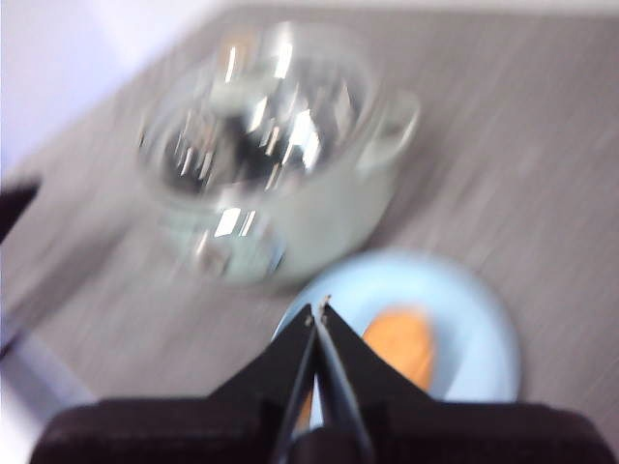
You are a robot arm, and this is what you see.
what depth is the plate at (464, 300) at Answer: 383 mm
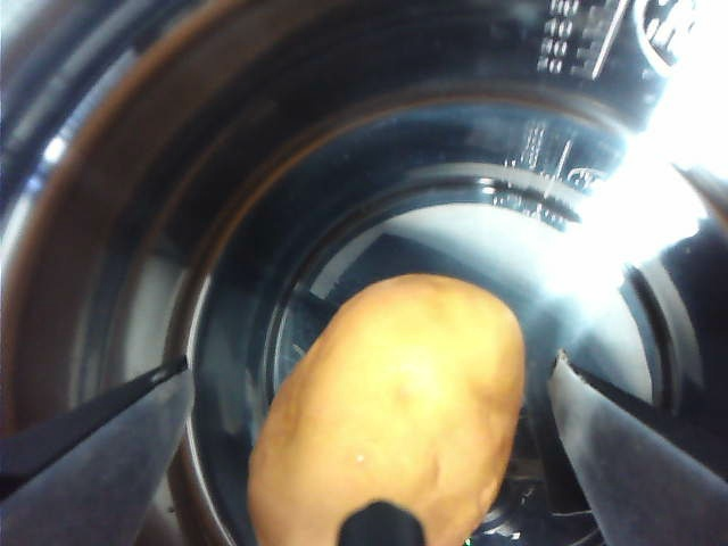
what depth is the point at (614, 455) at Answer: 104 mm
